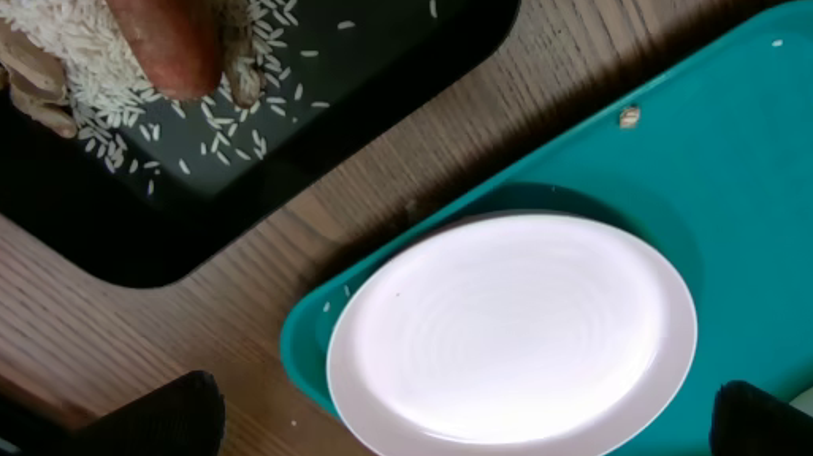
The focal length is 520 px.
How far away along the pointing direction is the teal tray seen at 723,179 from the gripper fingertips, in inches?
roughly 6.0 inches
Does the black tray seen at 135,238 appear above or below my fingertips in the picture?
above
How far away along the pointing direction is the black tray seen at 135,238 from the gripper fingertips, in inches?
roughly 4.3 inches
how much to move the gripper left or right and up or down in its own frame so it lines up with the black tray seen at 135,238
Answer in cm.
left 13.4 centimeters / down 2.5 centimeters
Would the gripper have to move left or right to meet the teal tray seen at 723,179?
right
